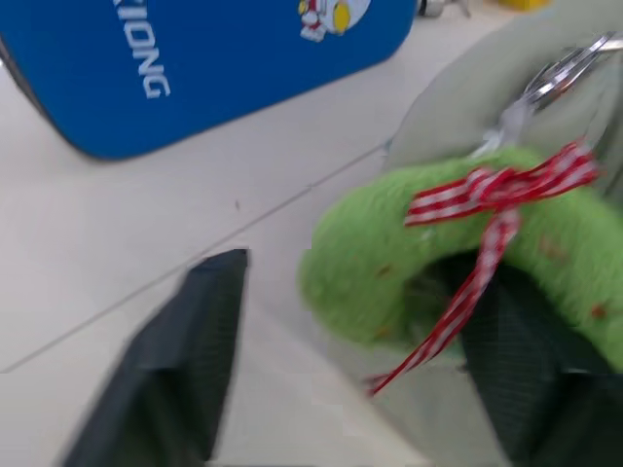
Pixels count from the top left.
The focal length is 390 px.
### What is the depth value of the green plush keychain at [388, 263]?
Looks like 7.9 cm.

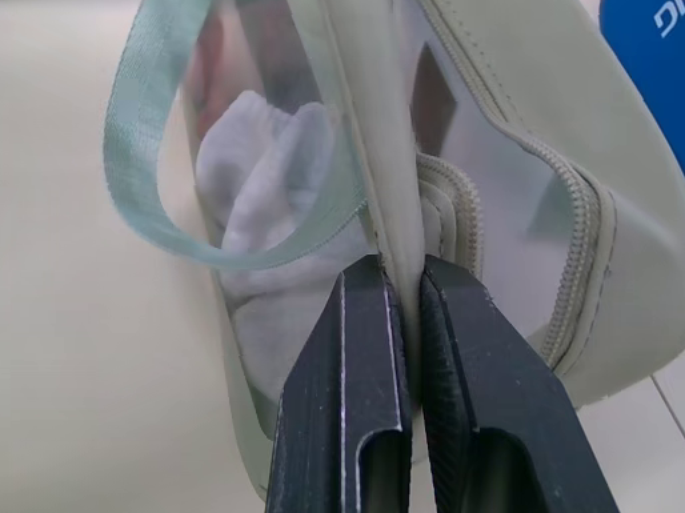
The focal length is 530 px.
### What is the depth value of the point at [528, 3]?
Looks like 13.1 cm.

